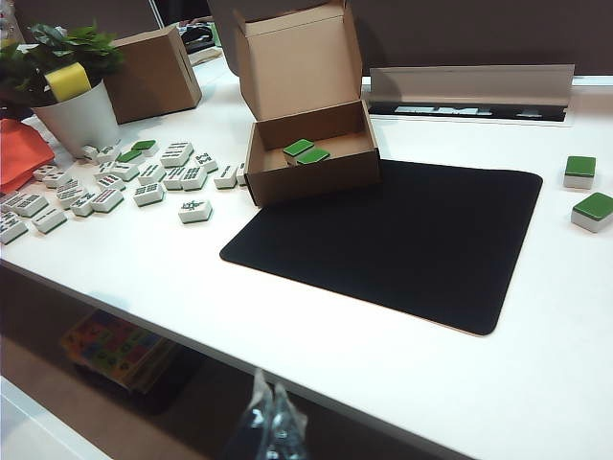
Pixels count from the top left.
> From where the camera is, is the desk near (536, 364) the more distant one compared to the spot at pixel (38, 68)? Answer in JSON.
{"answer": false}
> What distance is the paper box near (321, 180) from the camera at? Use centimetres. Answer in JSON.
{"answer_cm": 65.0}
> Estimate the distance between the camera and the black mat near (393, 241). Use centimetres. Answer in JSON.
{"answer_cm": 55.1}
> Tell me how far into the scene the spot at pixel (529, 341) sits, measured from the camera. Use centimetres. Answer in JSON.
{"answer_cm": 40.7}
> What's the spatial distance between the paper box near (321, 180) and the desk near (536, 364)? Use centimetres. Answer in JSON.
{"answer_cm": 37.4}
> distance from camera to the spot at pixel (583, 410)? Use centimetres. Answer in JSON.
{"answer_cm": 35.0}
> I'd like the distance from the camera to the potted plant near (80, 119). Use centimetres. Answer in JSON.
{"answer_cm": 91.8}
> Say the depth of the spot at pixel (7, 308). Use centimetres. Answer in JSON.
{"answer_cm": 190.2}
